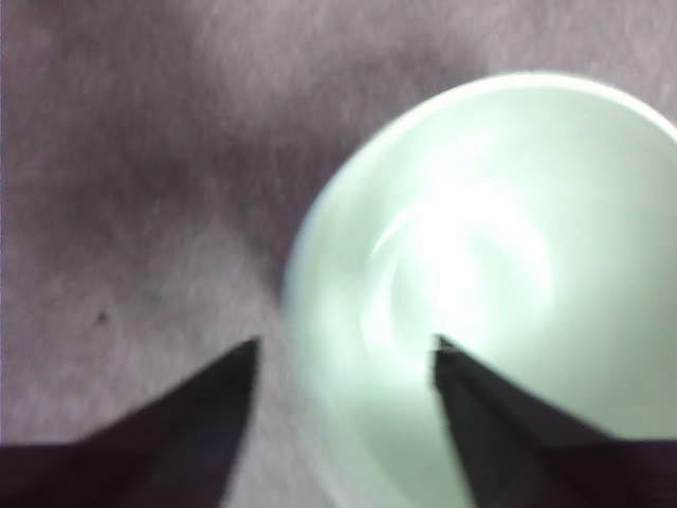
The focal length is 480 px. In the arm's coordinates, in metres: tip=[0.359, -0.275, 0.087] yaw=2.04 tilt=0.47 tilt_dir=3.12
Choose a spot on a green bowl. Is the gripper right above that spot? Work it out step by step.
Green bowl: at (501, 221)
Spot straight below the gripper: (313, 330)
Gap right in the image ~ 0.087 m
Gap up in the image ~ 0.045 m
Image right, in the arm's axes = (cos(yaw), sin(yaw)) = (cos(2.04), sin(2.04)) = (-0.452, 0.892)
Image up, in the arm's axes = (-sin(yaw), cos(yaw)) = (-0.892, -0.452)
Move = gap right * image right + gap up * image up = 0.087 * (-0.452, 0.892) + 0.045 * (-0.892, -0.452) = (-0.079, 0.057) m
New position = tip + move = (0.359, -0.275) + (-0.079, 0.057) = (0.280, -0.218) m
Length of the move = sqrt((-0.079)**2 + 0.057**2) = 0.097 m
Lined up (within 0.02 m)? 0.097 >= 0.02, so no
